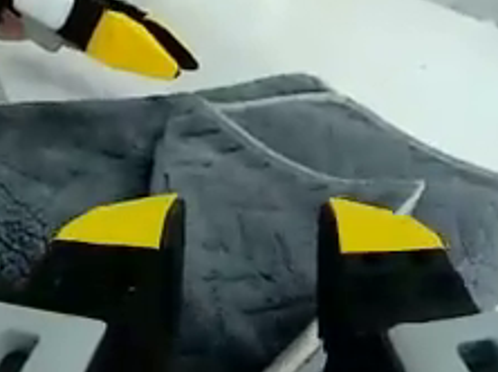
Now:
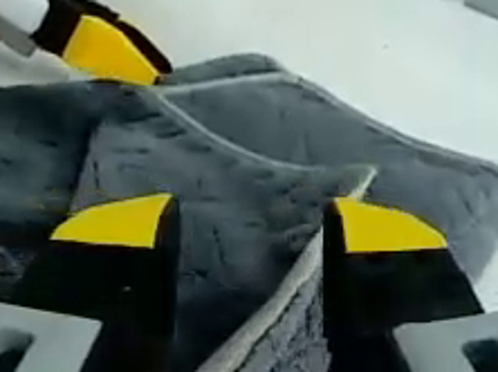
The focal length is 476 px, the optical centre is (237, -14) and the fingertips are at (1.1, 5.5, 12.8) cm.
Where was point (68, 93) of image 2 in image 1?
[127, 106]
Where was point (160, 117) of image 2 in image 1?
[219, 133]
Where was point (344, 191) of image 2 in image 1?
[392, 202]
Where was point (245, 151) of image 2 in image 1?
[298, 165]
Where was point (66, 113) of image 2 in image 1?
[131, 127]
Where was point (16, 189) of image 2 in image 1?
[86, 198]
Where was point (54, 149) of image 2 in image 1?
[121, 160]
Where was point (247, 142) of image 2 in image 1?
[299, 157]
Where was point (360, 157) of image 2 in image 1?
[404, 174]
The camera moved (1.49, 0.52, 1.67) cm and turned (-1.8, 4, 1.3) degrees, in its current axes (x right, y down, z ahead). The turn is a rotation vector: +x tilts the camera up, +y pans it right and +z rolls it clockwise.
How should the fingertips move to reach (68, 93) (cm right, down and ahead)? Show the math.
In image 1: (127, 106)
Lens distortion: too large to triangulate
Depth by eye: about 27.3 cm
Right of the camera: about -10.4 cm
Down from the camera: about 6.5 cm
Offset = (right, down, depth) - fingertips = (-10.4, 6.5, 27.3) - (1.1, 5.5, 12.8) = (-11.5, 1.0, 14.5) cm
Between the fingers? no
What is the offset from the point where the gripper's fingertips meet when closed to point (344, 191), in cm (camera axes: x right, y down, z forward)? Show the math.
In image 1: (392, 202)
Lens distortion: too large to triangulate
Depth by eye: about 18.6 cm
Right of the camera: about 4.6 cm
Down from the camera: about 8.7 cm
Offset = (right, down, depth) - fingertips = (4.6, 8.7, 18.6) - (1.1, 5.5, 12.8) = (3.5, 3.2, 5.8) cm
Between the fingers? no
